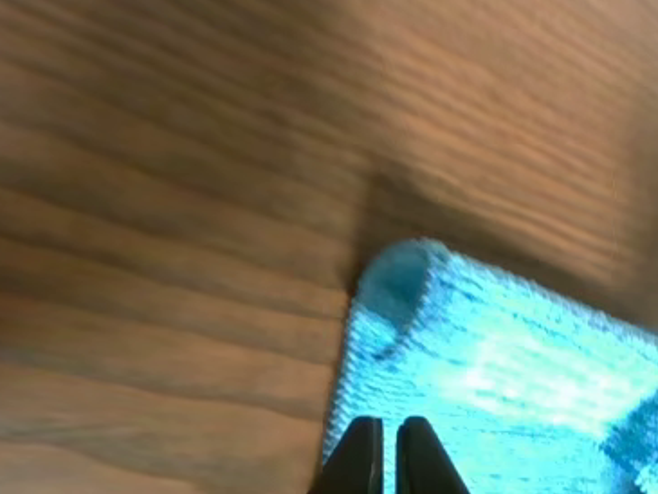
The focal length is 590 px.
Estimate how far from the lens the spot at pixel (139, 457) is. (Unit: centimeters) 13.6 centimeters
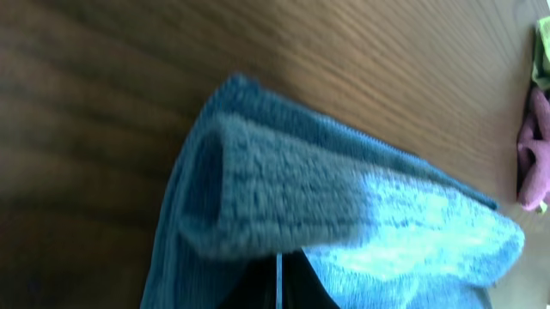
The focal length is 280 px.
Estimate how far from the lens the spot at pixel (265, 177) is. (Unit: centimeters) 7.7 centimeters
